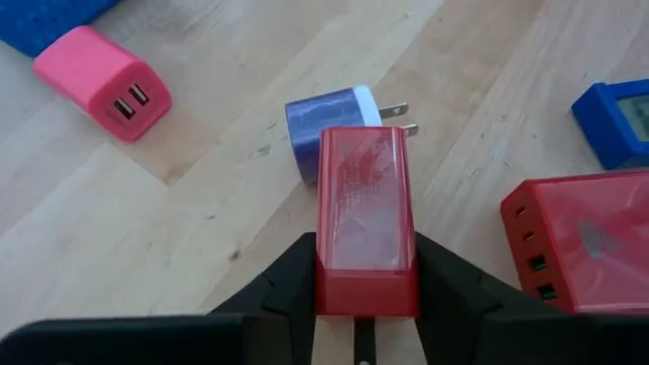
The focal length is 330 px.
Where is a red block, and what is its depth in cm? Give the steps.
Position in the image: (366, 219)
Endpoints: (367, 127), (367, 316)
Size in pixels = 316 - 127 = 189 px
Physical size ≈ 5.3 cm
Distance from the camera = focal length · physical size / size in pixels = 330 · 5.3 / 189 = 9.3 cm
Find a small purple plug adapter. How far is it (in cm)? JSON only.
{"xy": [322, 110], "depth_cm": 11.8}
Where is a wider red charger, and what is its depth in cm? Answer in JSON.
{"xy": [582, 238], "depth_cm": 9.9}
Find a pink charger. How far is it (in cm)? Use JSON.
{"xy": [101, 82], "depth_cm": 13.2}
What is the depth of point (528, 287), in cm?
11.4
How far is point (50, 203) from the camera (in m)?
0.14
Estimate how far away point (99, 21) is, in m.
0.19
